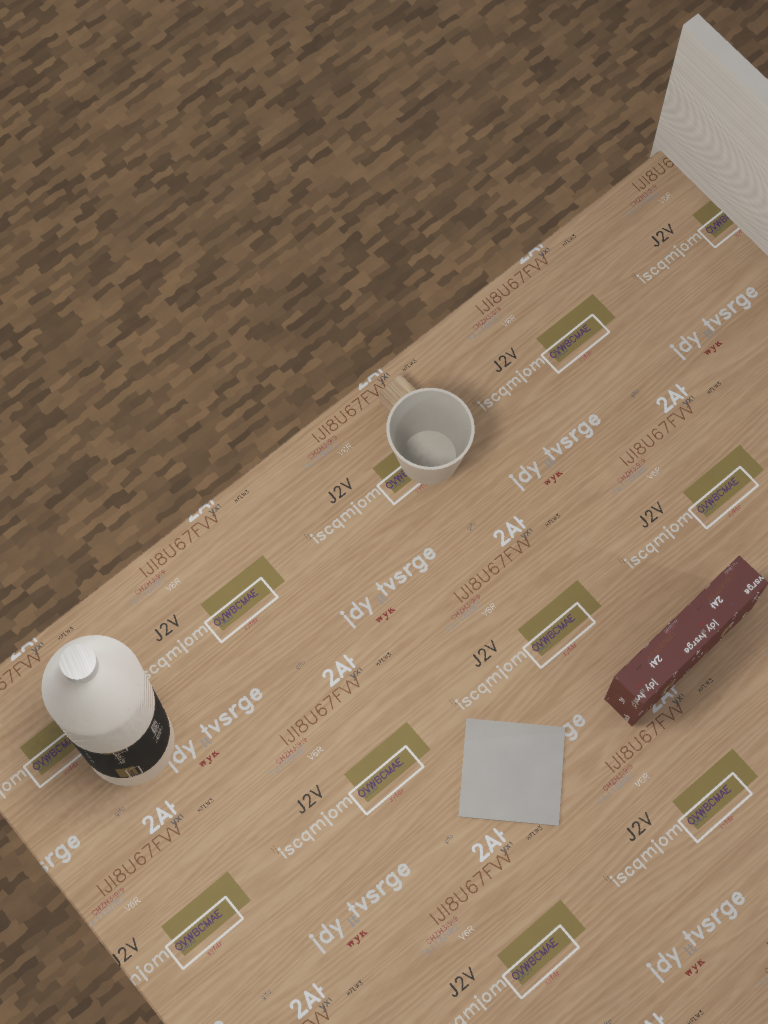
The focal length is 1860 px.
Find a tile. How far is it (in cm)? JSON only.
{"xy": [512, 772], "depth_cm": 180.0}
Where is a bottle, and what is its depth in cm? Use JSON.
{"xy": [108, 709], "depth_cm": 156.8}
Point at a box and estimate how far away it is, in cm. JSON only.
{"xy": [685, 640], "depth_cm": 175.0}
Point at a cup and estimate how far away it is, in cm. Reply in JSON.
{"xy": [430, 434], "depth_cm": 191.5}
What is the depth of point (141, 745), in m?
1.681
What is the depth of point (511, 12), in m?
3.171
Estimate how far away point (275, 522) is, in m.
1.889
